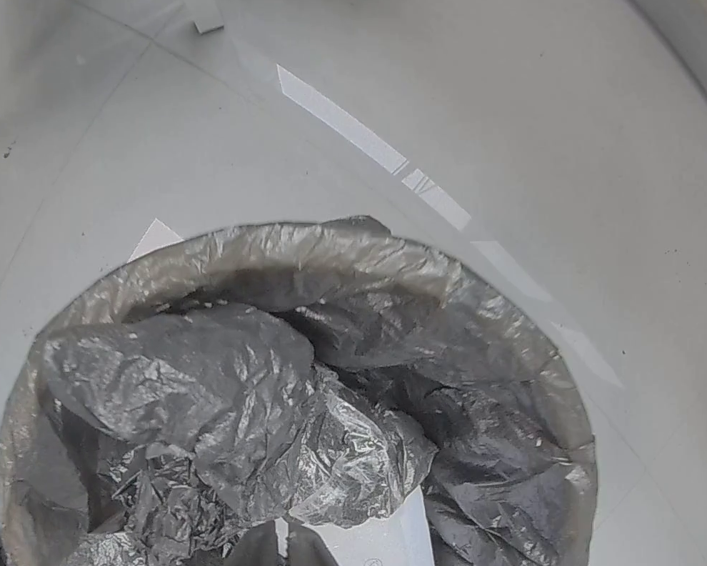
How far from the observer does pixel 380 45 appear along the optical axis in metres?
0.344

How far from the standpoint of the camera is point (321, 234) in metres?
0.098

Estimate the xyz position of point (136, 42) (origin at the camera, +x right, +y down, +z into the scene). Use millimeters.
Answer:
(-208, -257, 308)

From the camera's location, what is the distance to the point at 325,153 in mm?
340

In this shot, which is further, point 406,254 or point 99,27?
point 99,27

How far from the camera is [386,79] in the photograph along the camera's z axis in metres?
0.346

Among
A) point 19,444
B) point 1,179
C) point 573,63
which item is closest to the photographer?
point 19,444

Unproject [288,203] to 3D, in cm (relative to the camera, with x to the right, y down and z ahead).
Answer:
(-5.8, -7.4, 33.7)

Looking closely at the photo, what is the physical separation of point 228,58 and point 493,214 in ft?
0.975

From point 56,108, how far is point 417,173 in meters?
0.378

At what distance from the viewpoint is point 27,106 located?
11.44 inches

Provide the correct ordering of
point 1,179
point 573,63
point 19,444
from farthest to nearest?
point 573,63 > point 1,179 > point 19,444

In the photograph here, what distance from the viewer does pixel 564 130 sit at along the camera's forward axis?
374mm

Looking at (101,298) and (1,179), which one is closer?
(101,298)

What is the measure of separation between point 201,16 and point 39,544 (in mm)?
405

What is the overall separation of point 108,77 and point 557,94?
46.8 cm

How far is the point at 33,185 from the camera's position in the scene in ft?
0.972

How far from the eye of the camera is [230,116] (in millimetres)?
326

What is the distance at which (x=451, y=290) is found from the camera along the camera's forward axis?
0.342 feet

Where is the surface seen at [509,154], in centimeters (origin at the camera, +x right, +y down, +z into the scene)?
(15.9, -13.0, 36.6)

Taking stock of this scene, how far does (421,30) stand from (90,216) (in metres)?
0.382

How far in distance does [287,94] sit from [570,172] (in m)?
0.299
